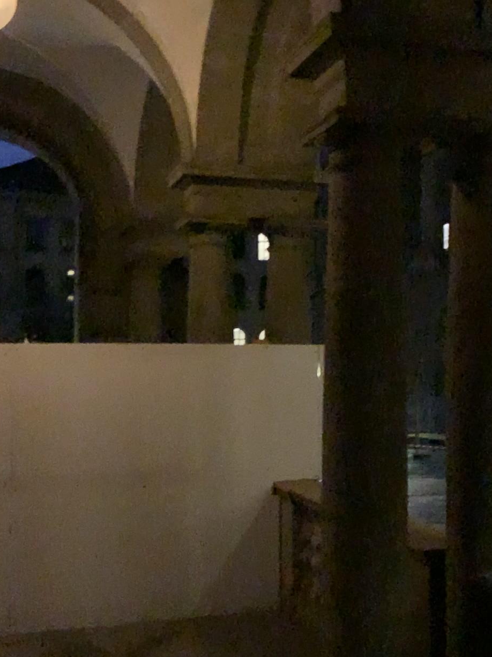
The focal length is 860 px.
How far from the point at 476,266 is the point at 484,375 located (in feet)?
1.75

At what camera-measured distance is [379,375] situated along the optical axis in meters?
3.96

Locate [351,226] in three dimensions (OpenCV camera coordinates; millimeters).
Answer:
(494, -478, 4032)

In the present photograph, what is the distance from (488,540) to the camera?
410 cm

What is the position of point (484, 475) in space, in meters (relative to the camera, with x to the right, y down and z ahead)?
(1.15, 0.71, 4.15)

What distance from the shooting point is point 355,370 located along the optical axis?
3990mm

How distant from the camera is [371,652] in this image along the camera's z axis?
390 cm

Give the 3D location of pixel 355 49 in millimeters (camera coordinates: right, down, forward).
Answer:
(507, -1290, 3985)

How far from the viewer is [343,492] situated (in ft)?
13.0

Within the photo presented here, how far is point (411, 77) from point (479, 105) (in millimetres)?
369

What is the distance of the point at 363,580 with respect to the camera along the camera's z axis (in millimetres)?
3923

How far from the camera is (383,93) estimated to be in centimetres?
404

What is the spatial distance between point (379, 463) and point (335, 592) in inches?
25.0

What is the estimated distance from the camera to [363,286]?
4002mm

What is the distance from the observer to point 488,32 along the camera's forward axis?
4.21 meters
